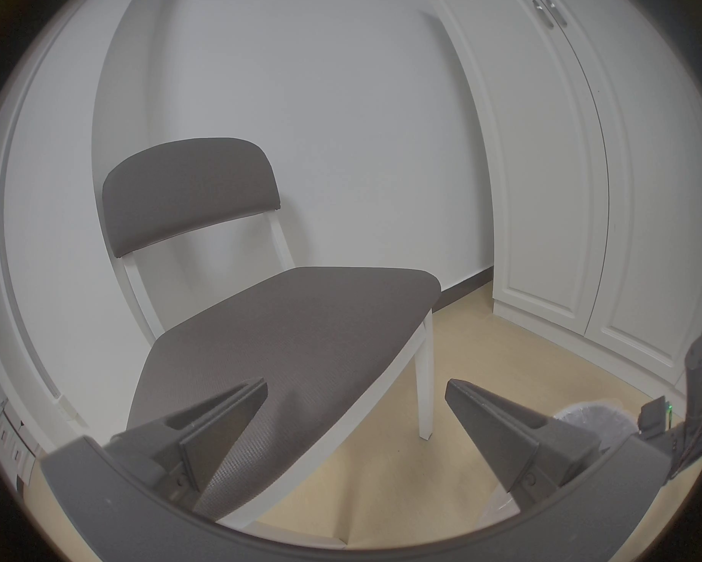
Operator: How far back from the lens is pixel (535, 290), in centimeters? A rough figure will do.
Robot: 53 cm
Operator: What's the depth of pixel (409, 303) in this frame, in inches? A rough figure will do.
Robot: 8 in
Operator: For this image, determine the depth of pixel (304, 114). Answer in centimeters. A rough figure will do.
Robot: 51 cm
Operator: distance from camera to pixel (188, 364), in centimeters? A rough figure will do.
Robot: 16 cm
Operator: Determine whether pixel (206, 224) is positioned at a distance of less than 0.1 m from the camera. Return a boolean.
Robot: false
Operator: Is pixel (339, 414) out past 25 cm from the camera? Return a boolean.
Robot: false
